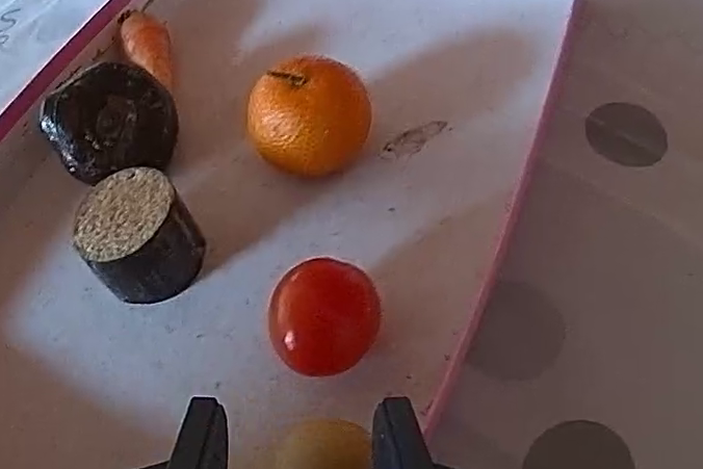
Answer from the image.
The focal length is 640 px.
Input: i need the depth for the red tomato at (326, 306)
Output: It's about 155mm away.
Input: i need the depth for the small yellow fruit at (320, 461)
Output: It's about 137mm away.
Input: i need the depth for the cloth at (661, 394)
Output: It's about 150mm away.
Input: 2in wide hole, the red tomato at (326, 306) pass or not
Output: Yep
